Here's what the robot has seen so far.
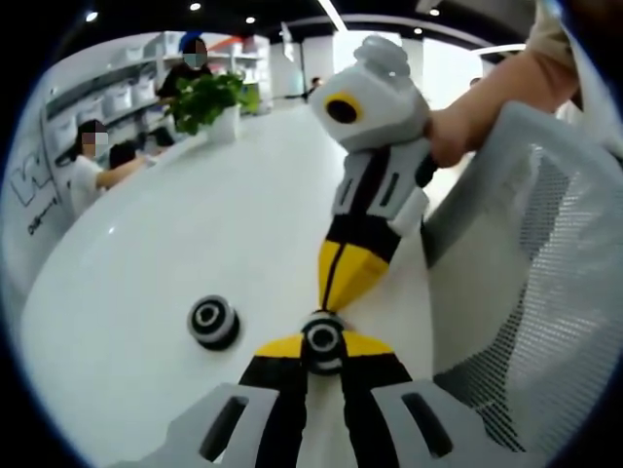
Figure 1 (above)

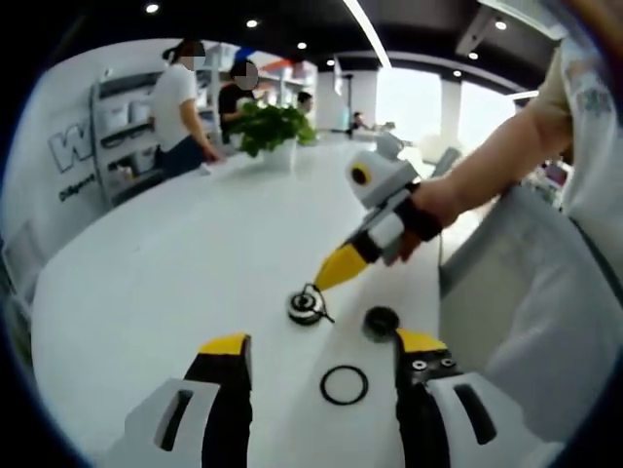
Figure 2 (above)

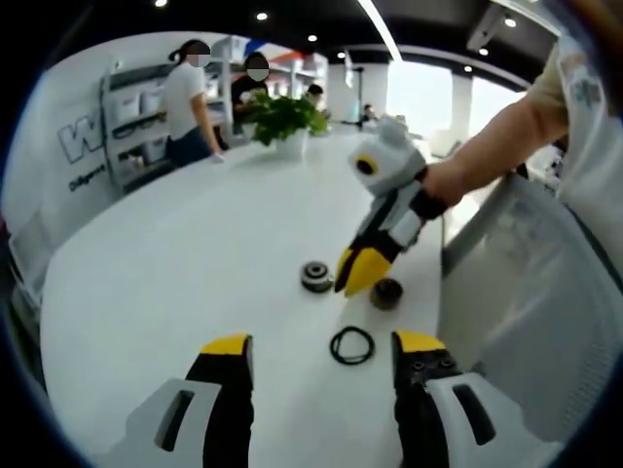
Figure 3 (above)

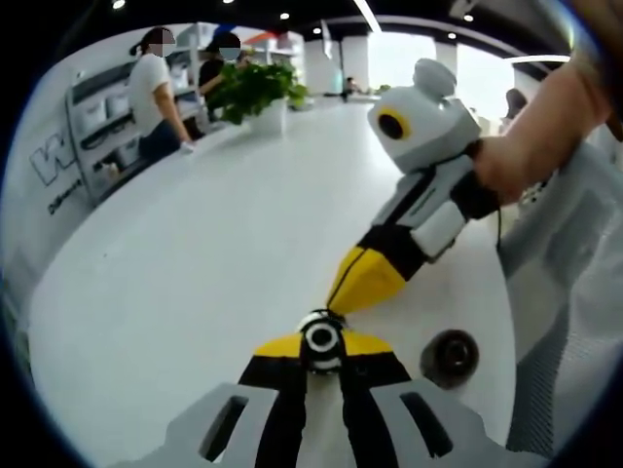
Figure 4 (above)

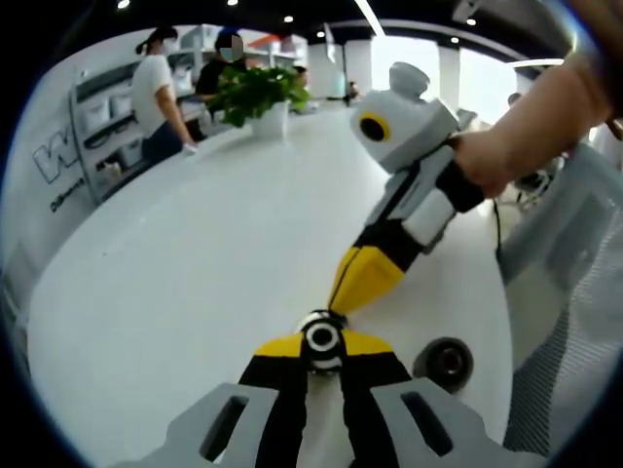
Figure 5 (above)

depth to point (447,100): 323.7 centimetres
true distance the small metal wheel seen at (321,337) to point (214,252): 16.8 centimetres
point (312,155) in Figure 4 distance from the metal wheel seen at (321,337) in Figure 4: 40.0 centimetres
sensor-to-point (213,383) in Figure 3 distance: 5.8 centimetres
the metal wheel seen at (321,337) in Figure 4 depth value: 11.4 centimetres
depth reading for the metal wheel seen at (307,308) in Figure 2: 22.5 centimetres
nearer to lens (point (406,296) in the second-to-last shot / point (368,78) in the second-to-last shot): Point (406,296) in the second-to-last shot
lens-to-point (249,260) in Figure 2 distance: 32.9 centimetres
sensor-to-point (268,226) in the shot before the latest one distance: 24.6 centimetres
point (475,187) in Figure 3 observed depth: 21.2 centimetres
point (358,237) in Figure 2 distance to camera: 18.4 centimetres
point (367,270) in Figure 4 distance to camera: 11.0 centimetres
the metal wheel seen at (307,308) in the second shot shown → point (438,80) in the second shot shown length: 568.7 centimetres
